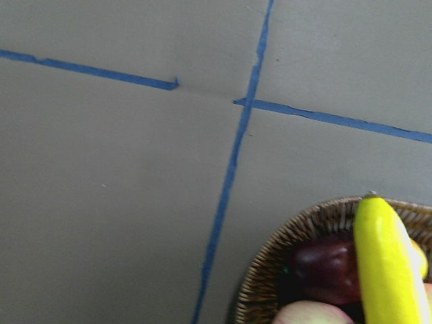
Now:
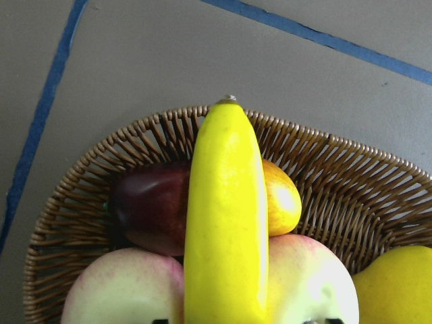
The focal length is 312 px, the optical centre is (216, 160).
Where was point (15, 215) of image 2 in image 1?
[209, 282]
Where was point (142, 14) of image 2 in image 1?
[281, 135]
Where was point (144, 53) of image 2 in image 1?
[286, 160]
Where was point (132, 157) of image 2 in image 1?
[296, 235]
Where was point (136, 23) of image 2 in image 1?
[277, 141]
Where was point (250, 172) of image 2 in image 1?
[402, 242]
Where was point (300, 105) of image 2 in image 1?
[404, 185]
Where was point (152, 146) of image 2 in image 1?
[310, 226]
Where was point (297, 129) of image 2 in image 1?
[415, 206]
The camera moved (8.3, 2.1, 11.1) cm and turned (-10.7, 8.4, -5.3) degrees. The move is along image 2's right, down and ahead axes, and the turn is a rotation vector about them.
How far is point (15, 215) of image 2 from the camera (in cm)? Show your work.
Match in image 1: (209, 282)
Lens distortion: small
Without the rotation = (209, 282) rotated by (10.7, -8.4, 5.3) degrees = (156, 217)
Parallax in x = 156 − 15 = 141 px
Pixels from centre = 156 − 216 = -60 px
Depth = (focal length × move right − pixels from centre × move ahead) / parallax = (312 × 8.3 − (-60) × 11.1) / 141 = (2589.6 − (-666)) / 141 = 3255.6 / 141 = 23.1 cm
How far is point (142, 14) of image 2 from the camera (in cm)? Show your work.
Match in image 1: (281, 135)
Lens distortion: small
Without the rotation = (281, 135) rotated by (10.7, -8.4, 5.3) degrees = (240, 80)
Parallax in x = 240 − 142 = 98 px
Pixels from centre = 240 − 216 = 24 px
Depth = (focal length × move right − pixels from centre × move ahead) / parallax = (312 × 8.3 − 24 × 11.1) / 98 = (2589.6 − 266.4) / 98 = 2323.2 / 98 = 23.7 cm
